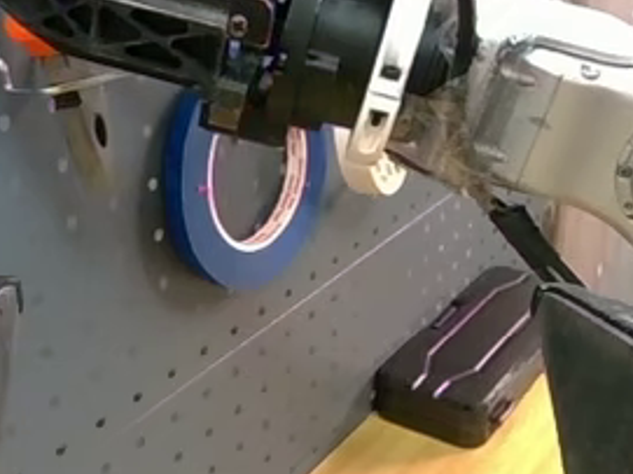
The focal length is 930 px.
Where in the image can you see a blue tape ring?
(241, 180)

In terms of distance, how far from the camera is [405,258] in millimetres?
627

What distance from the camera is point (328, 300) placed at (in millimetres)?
549

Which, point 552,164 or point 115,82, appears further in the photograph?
point 115,82

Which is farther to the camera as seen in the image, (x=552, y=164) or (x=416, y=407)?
(x=416, y=407)

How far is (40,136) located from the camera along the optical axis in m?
0.341

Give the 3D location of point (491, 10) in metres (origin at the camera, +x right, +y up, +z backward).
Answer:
(0.050, 0.066, -0.279)

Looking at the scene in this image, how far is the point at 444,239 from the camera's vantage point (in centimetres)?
67.8

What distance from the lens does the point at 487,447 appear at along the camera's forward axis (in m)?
0.599

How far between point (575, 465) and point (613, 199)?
0.590ft

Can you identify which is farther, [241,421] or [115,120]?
[241,421]

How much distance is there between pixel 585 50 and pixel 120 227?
201 mm

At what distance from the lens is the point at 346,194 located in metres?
0.545

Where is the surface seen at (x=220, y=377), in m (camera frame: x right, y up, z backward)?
(-0.050, -0.072, -0.471)

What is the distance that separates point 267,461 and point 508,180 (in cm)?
29.0

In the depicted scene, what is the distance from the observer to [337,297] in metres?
0.559

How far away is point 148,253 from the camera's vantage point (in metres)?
0.406

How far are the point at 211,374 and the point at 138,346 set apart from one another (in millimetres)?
61
